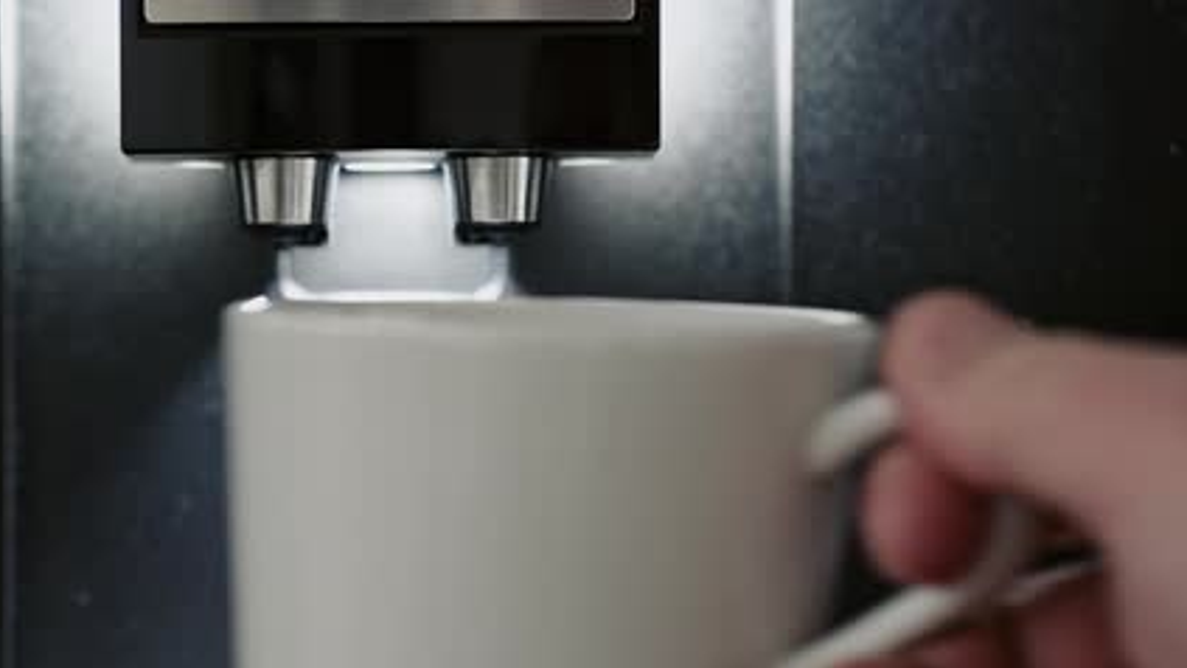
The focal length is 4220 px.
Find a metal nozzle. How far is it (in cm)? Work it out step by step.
Position in the image: (498, 195)
Edge pixels: (458, 211), (548, 169)
Span in the image = sqrt((548 - 458)^2 + (211 - 169)^2) = 99 px
Actual span: about 1.7 cm
Depth = focal length * actual span / span in the image = 4220 * 1.7 / 99 = 72.5 cm
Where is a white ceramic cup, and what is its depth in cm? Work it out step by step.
Position in the image: (545, 565)
Edge pixels: (237, 588), (1028, 520)
Span in the image = sqrt((1028 - 237)^2 + (588 - 520)^2) = 794 px
Actual span: about 10.0 cm
Depth = focal length * actual span / span in the image = 4220 * 10.0 / 794 = 53.1 cm
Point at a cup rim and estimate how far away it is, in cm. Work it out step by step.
Position in the image: (548, 315)
Edge pixels: (228, 315), (868, 321)
Span in the image = sqrt((868 - 228)^2 + (321 - 315)^2) = 640 px
Actual span: about 8.9 cm
Depth = focal length * actual span / span in the image = 4220 * 8.9 / 640 = 58.7 cm
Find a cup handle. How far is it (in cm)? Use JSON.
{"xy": [916, 602], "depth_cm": 51.2}
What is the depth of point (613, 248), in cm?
73.7
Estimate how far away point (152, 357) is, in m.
0.736
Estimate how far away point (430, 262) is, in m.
0.737
